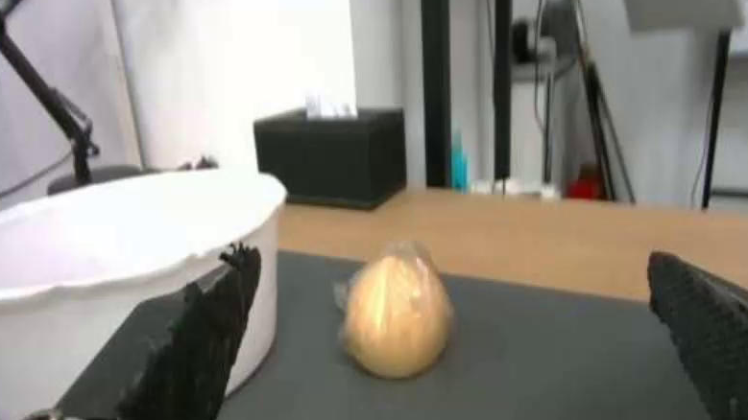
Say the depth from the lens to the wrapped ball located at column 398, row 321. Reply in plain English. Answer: Depth: 321 millimeters.
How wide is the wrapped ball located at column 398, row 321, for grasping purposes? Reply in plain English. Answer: Around 79 millimeters, I'd say.
